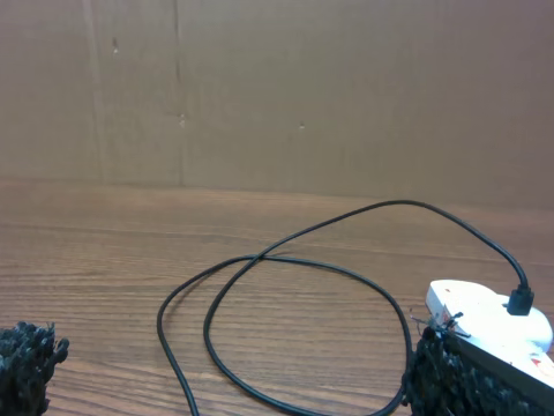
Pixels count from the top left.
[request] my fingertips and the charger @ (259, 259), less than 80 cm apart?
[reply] yes
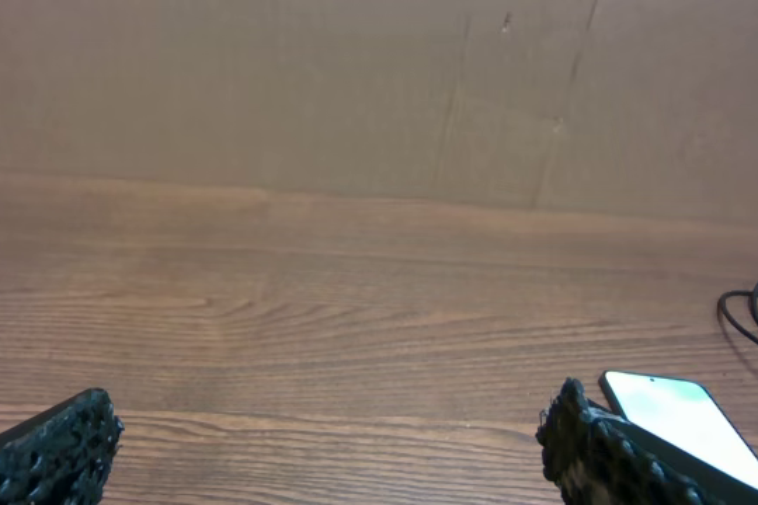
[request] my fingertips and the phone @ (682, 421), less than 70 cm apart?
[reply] yes
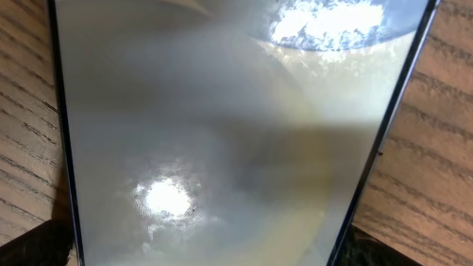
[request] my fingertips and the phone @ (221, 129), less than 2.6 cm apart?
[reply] no
